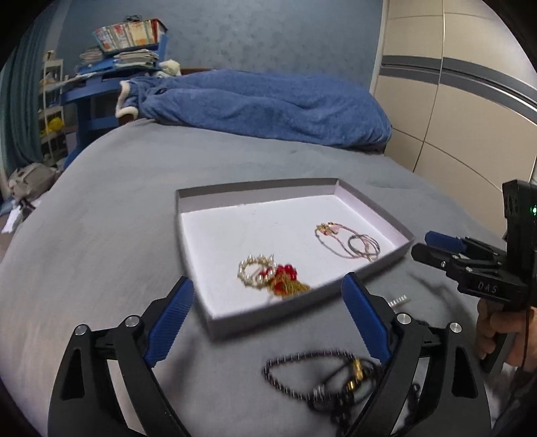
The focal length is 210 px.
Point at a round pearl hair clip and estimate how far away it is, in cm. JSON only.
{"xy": [256, 279], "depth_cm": 19.7}
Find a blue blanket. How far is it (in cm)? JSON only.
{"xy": [319, 110], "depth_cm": 92.2}
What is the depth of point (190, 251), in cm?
21.4
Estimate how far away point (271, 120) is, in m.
0.86
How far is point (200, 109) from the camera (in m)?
0.79
